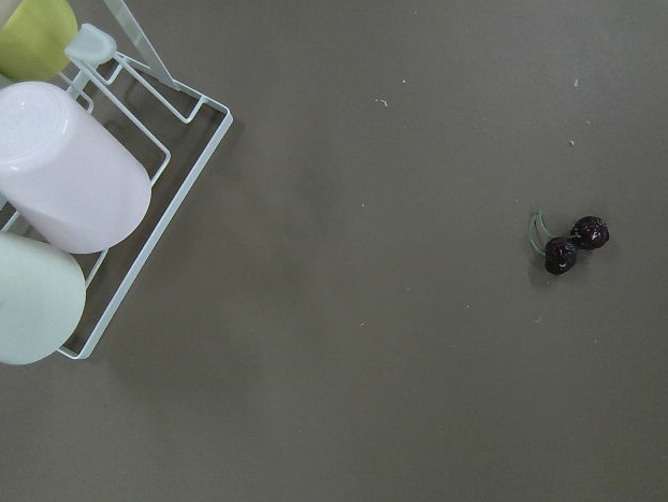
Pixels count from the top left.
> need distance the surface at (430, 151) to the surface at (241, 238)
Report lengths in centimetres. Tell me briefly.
approx 17.1 cm
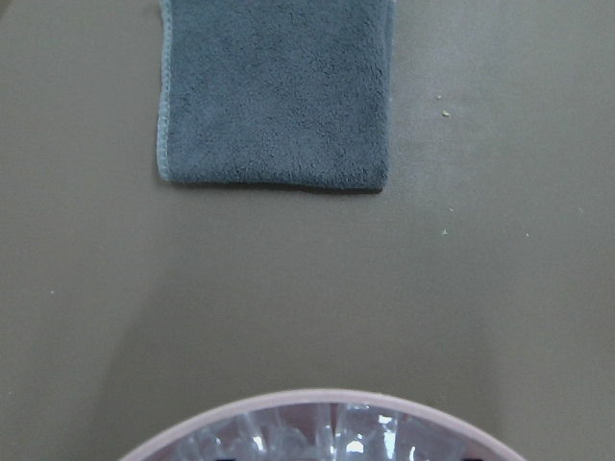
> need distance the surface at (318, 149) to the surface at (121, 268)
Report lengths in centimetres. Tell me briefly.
approx 12.2 cm
